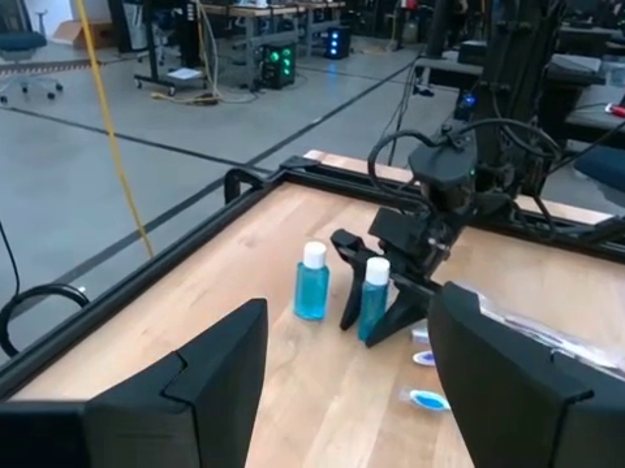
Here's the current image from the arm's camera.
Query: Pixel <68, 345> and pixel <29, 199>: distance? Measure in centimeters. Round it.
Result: about 250 cm
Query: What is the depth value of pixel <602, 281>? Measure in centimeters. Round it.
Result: about 57 cm
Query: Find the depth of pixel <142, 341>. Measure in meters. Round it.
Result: about 0.43 m
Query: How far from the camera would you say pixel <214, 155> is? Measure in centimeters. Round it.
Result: about 318 cm
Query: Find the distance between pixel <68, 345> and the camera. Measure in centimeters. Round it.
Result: about 41 cm
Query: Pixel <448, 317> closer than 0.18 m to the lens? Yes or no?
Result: yes
